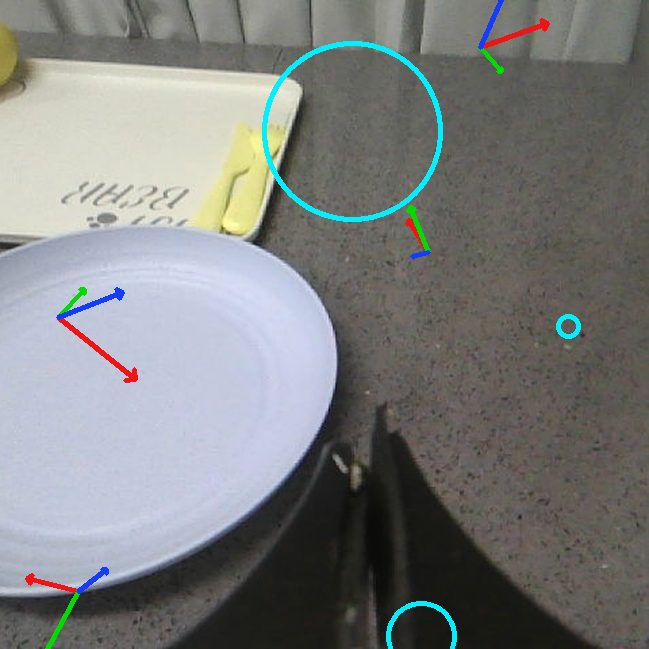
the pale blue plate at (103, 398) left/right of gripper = Left
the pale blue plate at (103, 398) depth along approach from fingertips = 20.7 centimeters
